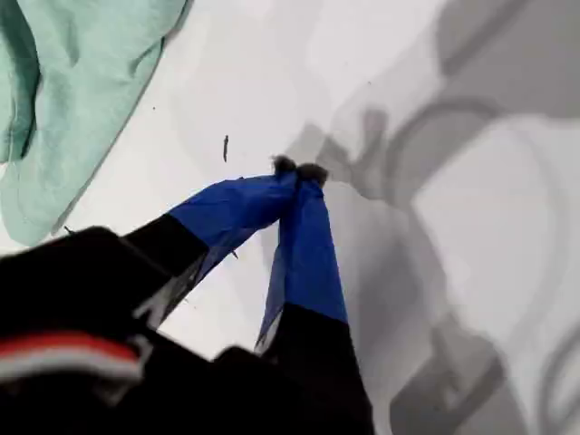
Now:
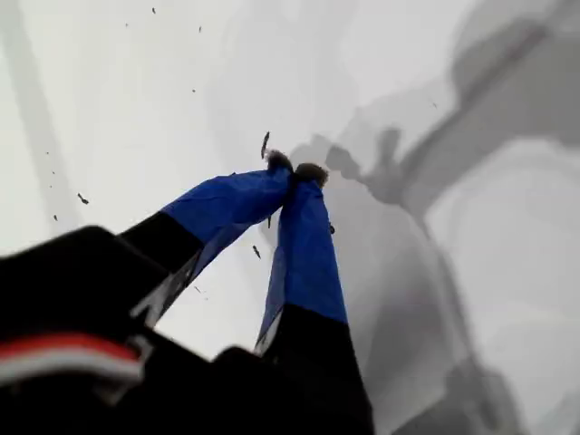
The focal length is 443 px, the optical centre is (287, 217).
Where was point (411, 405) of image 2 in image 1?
[398, 376]
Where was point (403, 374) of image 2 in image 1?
[386, 346]
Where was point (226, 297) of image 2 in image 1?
[213, 302]
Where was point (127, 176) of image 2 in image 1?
[108, 200]
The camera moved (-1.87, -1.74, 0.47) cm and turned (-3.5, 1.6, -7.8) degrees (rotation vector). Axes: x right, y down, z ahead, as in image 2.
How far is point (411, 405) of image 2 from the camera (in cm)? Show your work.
In image 1: (398, 376)
Lens distortion: small
With the camera's turn undone = (398, 376) rotated by (3.5, -1.6, 7.8) degrees = (363, 358)
Parallax in x = 363 - 411 = -48 px
Pixels from centre = 363 - 287 = 76 px
Depth = (focal length * move right - pixels from centre * move ahead) / parallax = (443 * (-1.87) - 76 * 0.47) / (-48) = (-828.41 - 35.72) / (-48) = -864.13 / (-48) = 18.0 cm
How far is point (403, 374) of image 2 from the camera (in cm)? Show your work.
In image 1: (386, 346)
Lens distortion: small
With the camera's turn undone = (386, 346) rotated by (3.5, -1.6, 7.8) degrees = (355, 328)
Parallax in x = 355 - 403 = -48 px
Pixels from centre = 355 - 287 = 68 px
Depth = (focal length * move right - pixels from centre * move ahead) / parallax = (443 * (-1.87) - 68 * 0.47) / (-48) = (-828.41 - 31.96) / (-48) = -860.37 / (-48) = 17.9 cm
